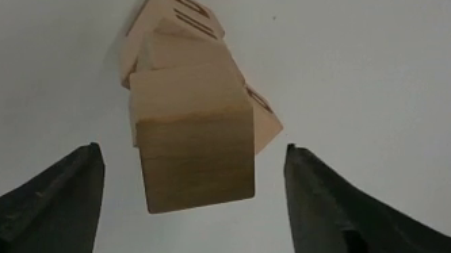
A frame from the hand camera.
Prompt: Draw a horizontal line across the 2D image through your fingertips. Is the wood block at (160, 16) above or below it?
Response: Above

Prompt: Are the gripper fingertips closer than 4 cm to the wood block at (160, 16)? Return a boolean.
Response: False

